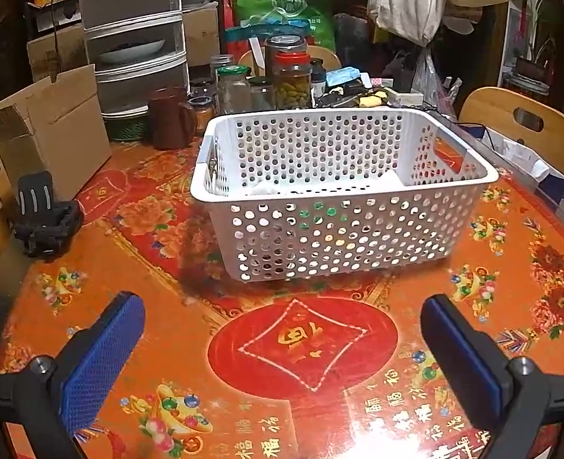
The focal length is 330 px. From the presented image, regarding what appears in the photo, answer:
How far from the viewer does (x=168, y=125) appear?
0.587 meters

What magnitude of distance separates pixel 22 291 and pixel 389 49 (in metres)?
1.312

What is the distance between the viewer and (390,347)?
28.3cm

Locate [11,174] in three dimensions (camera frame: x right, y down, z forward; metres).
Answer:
(-0.451, -0.079, 0.401)

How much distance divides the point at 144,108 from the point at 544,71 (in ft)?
7.761

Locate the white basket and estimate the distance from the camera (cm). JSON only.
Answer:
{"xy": [345, 194], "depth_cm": 26.3}

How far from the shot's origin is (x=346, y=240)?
299 mm

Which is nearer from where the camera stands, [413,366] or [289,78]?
[413,366]

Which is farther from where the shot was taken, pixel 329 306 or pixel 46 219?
pixel 46 219

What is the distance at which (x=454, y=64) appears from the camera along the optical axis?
993 mm

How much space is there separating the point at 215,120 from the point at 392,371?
14.07 inches

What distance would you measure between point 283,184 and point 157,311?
0.253 m

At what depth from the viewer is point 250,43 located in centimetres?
104.1

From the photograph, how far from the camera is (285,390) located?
25.7 centimetres

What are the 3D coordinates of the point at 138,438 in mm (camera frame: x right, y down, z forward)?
(-118, 178, 213)

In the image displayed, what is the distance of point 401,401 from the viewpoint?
0.239 meters

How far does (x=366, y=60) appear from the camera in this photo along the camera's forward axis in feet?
3.899

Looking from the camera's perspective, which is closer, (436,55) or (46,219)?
(46,219)
